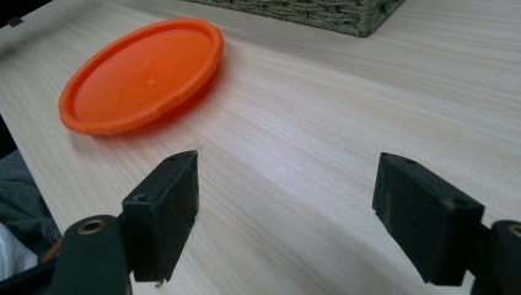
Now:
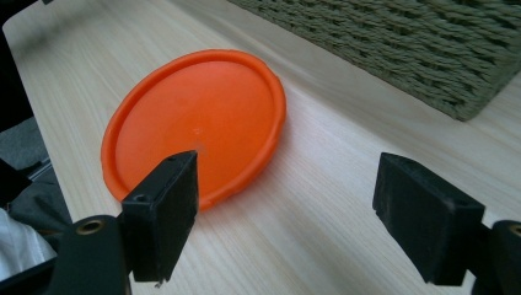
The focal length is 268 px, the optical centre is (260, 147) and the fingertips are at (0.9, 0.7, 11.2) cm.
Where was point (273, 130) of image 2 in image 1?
[210, 59]
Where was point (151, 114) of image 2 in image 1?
[107, 77]
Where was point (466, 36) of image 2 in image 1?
out of view
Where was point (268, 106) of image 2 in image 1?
[210, 50]
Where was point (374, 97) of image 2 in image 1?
[297, 36]
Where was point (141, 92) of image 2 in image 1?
[97, 63]
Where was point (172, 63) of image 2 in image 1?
[124, 38]
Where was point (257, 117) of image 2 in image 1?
[201, 60]
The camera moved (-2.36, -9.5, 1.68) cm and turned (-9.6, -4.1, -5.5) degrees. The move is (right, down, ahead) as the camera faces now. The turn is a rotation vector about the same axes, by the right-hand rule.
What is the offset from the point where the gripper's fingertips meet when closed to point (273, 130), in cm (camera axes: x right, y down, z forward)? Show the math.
In image 1: (210, 59)
Lens distortion: small
With the camera's turn undone = (210, 59) rotated by (9.6, 4.1, 5.5) degrees = (238, 3)
Shift in y = 3 - 130 = -127 px
Pixels from centre = 3 - 147 = -144 px
Depth = (focal length × move down - pixels from centre × move ahead) / shift = (268 × (-9.5) - (-144) × 1.68) / (-127) = (-2546 - (-241.92)) / (-127) = -2304.08 / (-127) = 18.1 cm
Right of the camera = (x - centre x) × depth / focal length = (273 - 260) × 18.1 / 268 = 0.9 cm
Down from the camera = (y - centre y) × depth / focal length = (130 - 147) × 18.1 / 268 = -1.1 cm
From the fingertips = (right, down, depth) - fingertips = (0.9, -1.1, 18.1) - (0.9, 0.7, 11.2) = (0.0, -1.8, 6.9) cm
If I closed now, would that point be between the fingertips? no
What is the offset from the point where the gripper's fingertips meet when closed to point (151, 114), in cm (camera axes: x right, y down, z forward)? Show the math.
In image 1: (107, 77)
Lens distortion: small
With the camera's turn undone = (107, 77) rotated by (9.6, 4.1, 5.5) degrees = (132, 16)
Shift in y = 16 - 114 = -98 px
Pixels from centre = 16 - 147 = -131 px
Depth = (focal length × move down - pixels from centre × move ahead) / shift = (268 × (-9.5) - (-131) × 1.68) / (-98) = (-2546 - (-220.08)) / (-98) = -2325.92 / (-98) = 23.7 cm
Right of the camera = (x - centre x) × depth / focal length = (151 - 260) × 23.7 / 268 = -9.6 cm
Down from the camera = (y - centre y) × depth / focal length = (114 - 147) × 23.7 / 268 = -2.9 cm
From the fingertips = (right, down, depth) - fingertips = (-9.6, -2.9, 23.7) - (0.9, 0.7, 11.2) = (-10.5, -3.6, 12.5) cm
If I closed now, would that point be between the fingertips? no
